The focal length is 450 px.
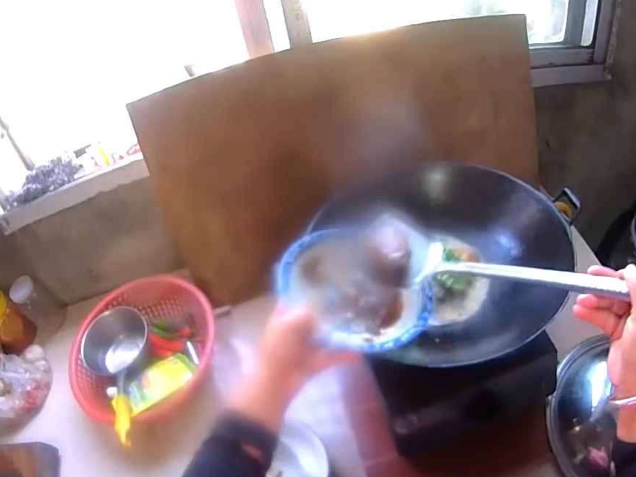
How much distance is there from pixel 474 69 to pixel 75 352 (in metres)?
0.984

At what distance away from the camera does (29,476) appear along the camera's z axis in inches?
26.36

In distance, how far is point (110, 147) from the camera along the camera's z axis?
2.955 feet

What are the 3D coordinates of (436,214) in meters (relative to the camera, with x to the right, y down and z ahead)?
(0.208, -0.045, 0.772)

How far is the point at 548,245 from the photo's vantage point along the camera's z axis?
60.9cm

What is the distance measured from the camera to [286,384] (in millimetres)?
413

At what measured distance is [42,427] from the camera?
80.8cm

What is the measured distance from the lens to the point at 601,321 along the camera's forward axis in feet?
1.053

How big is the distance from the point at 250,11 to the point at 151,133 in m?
0.285

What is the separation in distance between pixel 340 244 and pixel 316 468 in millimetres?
351

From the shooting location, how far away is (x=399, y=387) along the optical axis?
2.046ft

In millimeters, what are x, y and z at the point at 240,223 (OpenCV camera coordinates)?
(-148, -30, 858)

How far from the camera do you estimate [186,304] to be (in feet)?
3.018

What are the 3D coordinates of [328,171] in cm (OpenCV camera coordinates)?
(2.0, -12.8, 84.5)

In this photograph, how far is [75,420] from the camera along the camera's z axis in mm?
804
